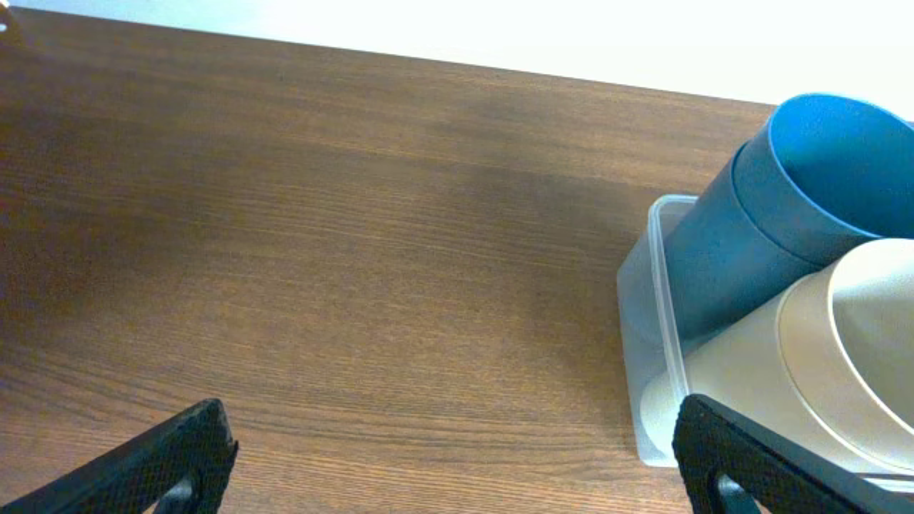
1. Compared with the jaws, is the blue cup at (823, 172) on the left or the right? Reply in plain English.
The answer is right.
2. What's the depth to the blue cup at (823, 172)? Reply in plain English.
26.3 centimeters.
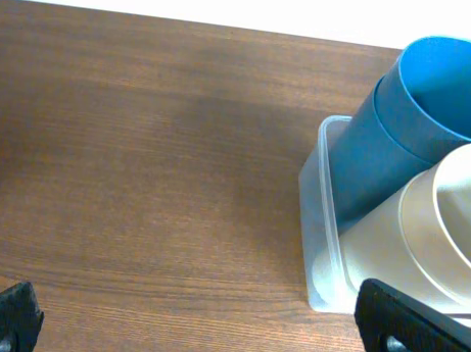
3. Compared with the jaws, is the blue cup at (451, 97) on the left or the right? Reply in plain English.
The answer is right.
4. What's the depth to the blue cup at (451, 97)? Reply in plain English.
26.4 centimeters.
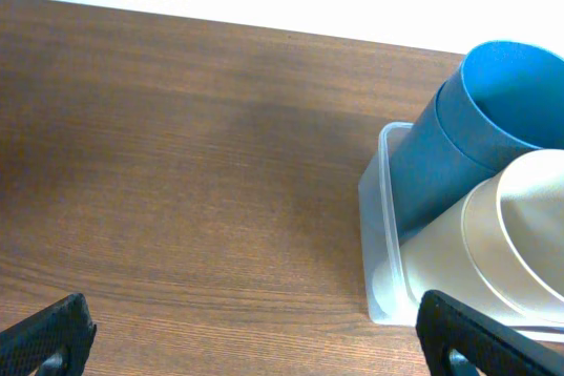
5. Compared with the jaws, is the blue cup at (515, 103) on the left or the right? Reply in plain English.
The answer is right.
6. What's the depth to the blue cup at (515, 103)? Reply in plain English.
26.4 centimeters.
